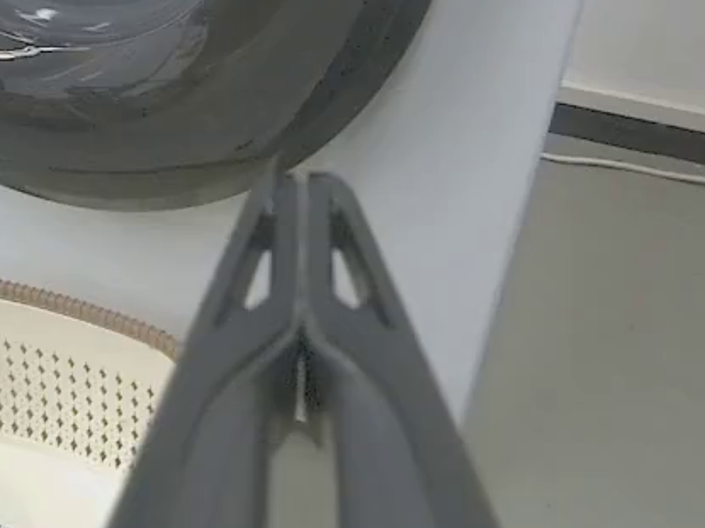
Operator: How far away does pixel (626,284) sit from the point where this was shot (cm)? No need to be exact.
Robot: 87
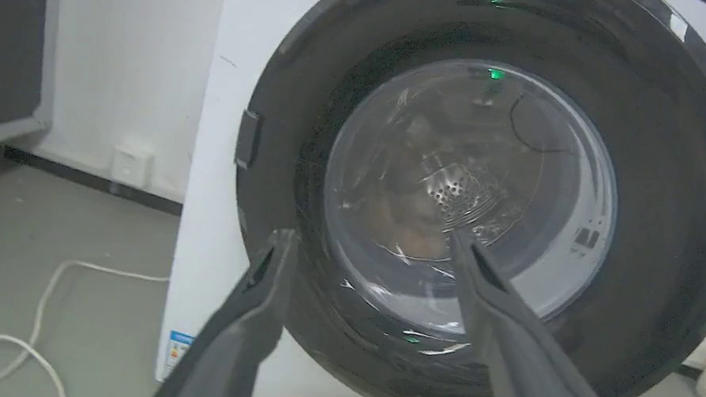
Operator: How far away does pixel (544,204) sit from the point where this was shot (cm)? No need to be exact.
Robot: 47
